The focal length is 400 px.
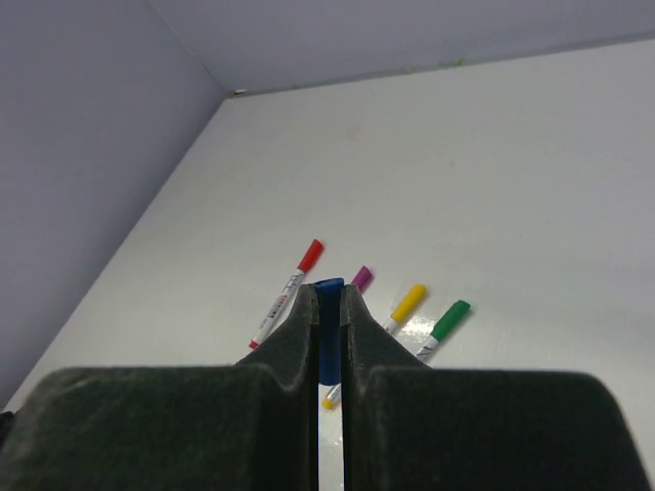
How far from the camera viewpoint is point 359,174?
51.2cm

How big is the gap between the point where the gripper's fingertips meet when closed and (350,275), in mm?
281

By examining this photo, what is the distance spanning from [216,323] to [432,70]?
1.519ft

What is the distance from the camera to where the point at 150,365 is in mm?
497

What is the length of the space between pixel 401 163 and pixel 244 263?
0.23m

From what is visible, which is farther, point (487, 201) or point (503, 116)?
point (503, 116)

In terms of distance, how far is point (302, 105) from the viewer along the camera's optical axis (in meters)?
0.67

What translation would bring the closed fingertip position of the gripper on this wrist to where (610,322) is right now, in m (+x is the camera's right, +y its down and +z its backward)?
(0.206, 0.038, -0.145)

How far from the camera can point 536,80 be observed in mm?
460

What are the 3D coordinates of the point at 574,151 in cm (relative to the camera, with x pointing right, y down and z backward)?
(23.3, -9.6, -38.6)

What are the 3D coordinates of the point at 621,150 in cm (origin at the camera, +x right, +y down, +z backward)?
(26.4, -9.2, -36.5)

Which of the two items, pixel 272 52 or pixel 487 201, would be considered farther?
pixel 272 52

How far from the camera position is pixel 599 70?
0.43 m

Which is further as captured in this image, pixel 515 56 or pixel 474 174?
pixel 515 56

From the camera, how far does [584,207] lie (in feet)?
1.16

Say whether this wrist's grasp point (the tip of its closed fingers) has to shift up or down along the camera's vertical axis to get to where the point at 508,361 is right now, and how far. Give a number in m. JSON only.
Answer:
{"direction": "down", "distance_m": 0.071}

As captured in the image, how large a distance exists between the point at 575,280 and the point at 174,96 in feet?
2.46

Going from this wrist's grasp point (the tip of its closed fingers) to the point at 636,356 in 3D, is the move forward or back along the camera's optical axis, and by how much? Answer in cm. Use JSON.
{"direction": "forward", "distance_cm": 12.7}

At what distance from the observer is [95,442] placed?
0.03 m

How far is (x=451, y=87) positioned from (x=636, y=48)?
195mm

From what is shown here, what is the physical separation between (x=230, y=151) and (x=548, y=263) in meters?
0.54

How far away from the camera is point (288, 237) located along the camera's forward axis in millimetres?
508

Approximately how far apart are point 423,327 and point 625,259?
170 mm

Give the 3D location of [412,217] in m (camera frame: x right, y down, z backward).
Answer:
(0.085, -0.036, -0.435)

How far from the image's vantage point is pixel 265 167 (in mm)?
619

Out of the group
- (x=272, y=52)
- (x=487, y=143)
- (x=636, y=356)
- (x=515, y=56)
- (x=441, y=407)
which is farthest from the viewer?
(x=272, y=52)

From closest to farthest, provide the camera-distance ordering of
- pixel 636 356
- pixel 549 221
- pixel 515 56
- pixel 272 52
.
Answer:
1. pixel 636 356
2. pixel 549 221
3. pixel 515 56
4. pixel 272 52
